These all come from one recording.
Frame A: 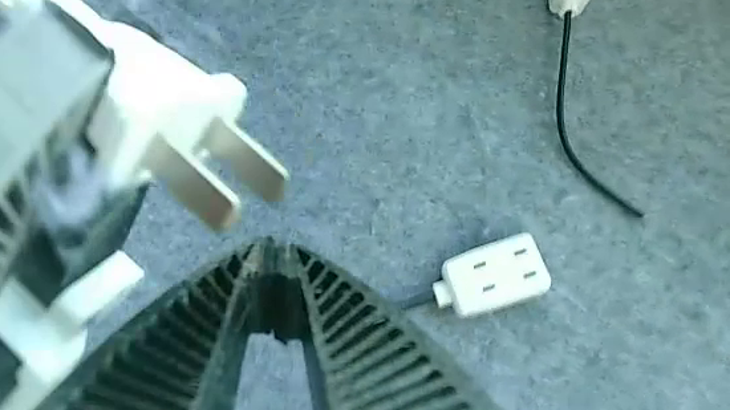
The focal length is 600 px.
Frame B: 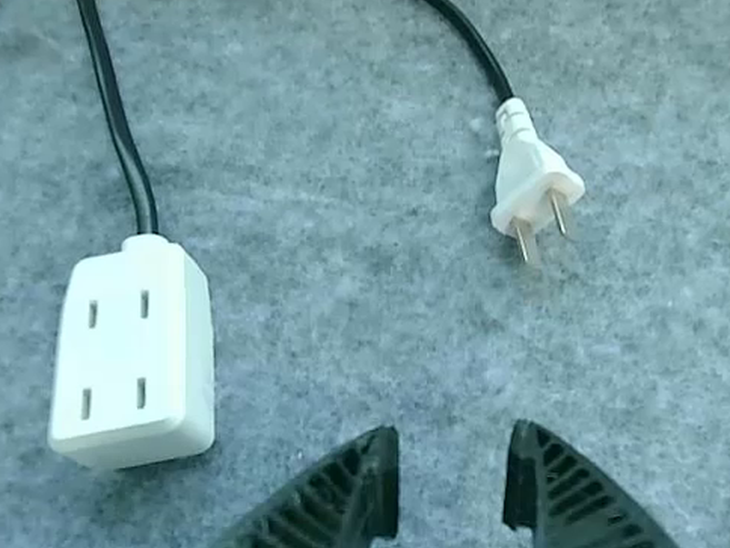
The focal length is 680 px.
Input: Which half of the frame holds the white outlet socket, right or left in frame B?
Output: left
